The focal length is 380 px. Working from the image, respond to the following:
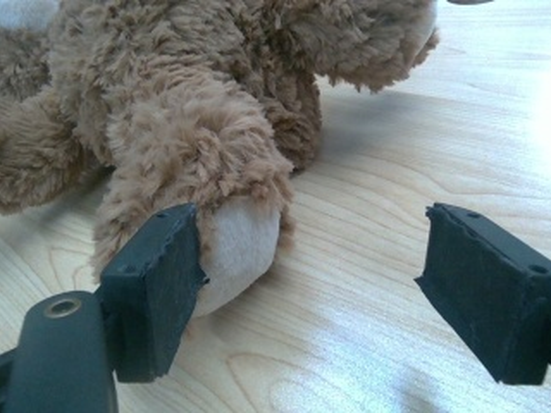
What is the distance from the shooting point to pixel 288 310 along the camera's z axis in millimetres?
153

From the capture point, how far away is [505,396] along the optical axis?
0.115 metres

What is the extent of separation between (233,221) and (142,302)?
0.064m

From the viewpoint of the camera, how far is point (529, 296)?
66 mm

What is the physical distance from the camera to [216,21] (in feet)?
0.599

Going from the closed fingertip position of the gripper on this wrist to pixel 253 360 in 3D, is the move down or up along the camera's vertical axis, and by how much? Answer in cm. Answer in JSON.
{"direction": "down", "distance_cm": 5.1}

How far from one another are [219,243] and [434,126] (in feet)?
0.547

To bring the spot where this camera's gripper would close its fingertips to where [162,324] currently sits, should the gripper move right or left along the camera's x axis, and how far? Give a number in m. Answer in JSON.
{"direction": "left", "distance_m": 0.033}

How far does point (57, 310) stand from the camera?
65mm

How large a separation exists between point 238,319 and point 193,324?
0.019 meters

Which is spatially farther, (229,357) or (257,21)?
(257,21)

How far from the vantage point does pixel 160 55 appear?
0.576 ft

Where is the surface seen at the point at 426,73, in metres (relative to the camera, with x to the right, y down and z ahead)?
(0.112, -0.099, 0.276)

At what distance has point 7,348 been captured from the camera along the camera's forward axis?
0.164 meters

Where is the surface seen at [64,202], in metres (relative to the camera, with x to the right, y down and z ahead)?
(-0.134, -0.003, 0.239)

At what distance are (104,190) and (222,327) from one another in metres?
0.139

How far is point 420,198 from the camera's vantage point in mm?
184

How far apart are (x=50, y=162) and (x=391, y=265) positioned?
18.7cm

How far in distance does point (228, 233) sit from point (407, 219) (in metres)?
0.093

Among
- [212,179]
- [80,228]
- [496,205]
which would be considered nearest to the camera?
[212,179]

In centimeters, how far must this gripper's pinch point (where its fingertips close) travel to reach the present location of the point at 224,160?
4.1

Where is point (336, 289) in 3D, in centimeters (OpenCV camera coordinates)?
(2.5, 3.5, 15.5)

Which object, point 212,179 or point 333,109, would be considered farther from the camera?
point 333,109

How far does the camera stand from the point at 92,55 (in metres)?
0.181

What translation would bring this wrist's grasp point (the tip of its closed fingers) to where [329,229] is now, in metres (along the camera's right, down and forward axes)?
(0.016, 0.005, 0.068)

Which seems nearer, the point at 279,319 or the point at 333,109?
the point at 279,319

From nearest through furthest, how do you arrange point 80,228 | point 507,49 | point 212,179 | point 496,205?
point 212,179 → point 496,205 → point 80,228 → point 507,49
